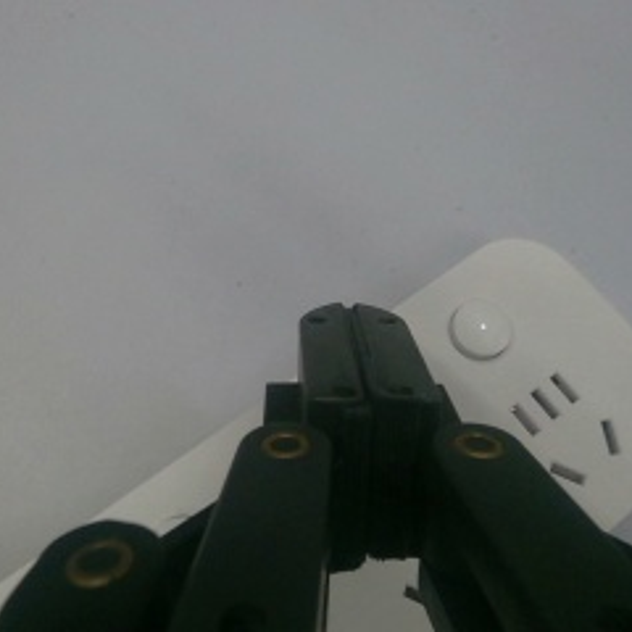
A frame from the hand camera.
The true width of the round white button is 1.4 cm.
